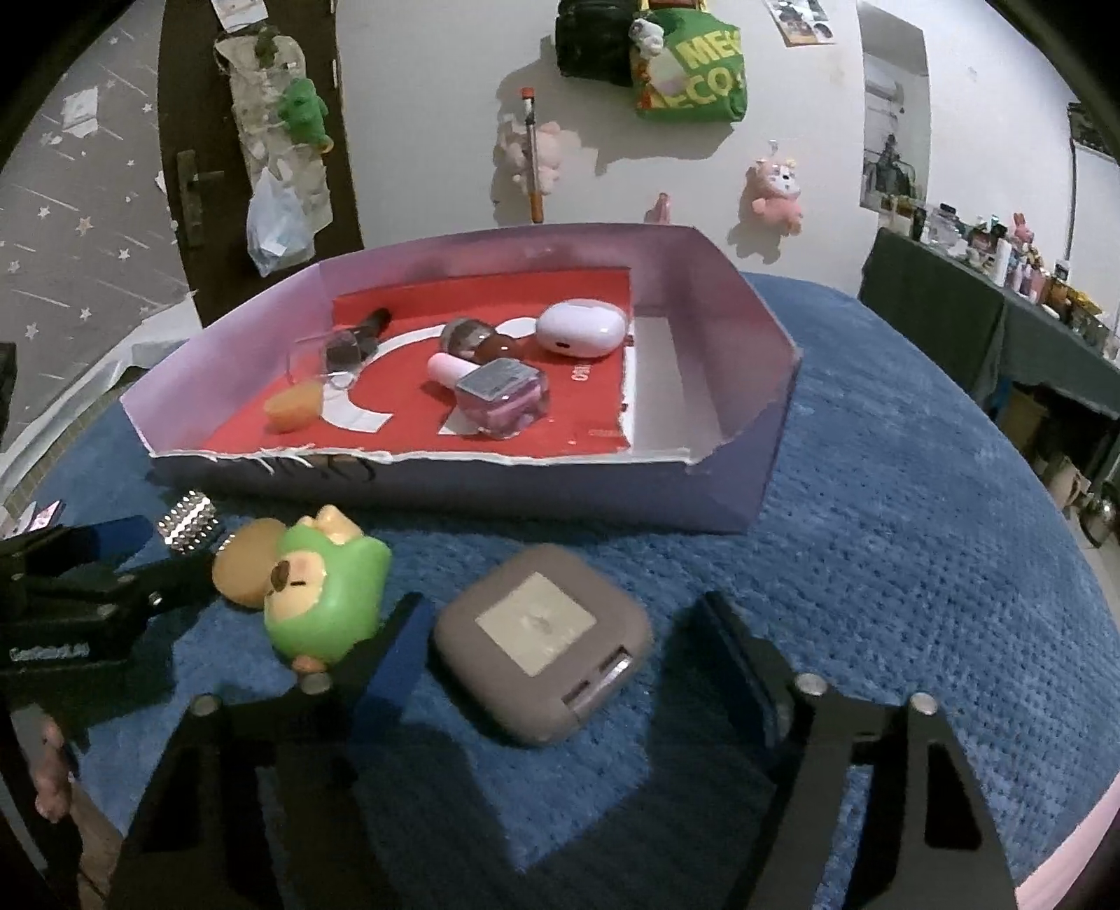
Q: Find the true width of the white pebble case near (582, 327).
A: 5.4 centimetres, roughly.
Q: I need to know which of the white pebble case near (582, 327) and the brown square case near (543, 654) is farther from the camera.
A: The more distant is the white pebble case.
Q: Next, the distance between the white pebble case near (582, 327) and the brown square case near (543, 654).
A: Around 18.0 centimetres.
